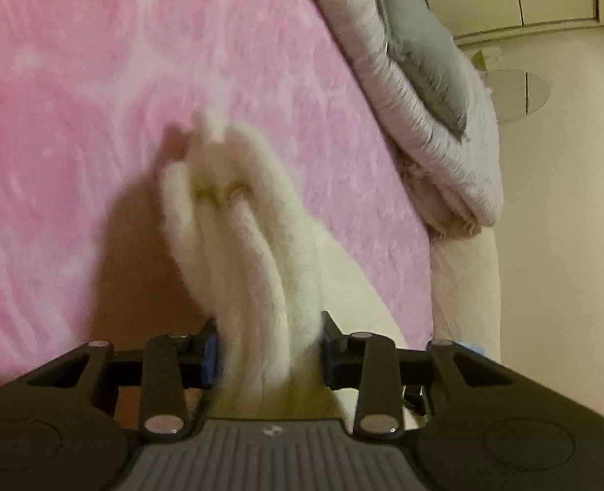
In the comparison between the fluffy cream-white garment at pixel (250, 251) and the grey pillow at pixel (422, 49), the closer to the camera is the fluffy cream-white garment.
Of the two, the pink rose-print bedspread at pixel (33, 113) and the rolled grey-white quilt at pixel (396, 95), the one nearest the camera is the pink rose-print bedspread.
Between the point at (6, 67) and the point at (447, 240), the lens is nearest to the point at (6, 67).
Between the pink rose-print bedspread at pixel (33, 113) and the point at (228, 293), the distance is 0.14m.
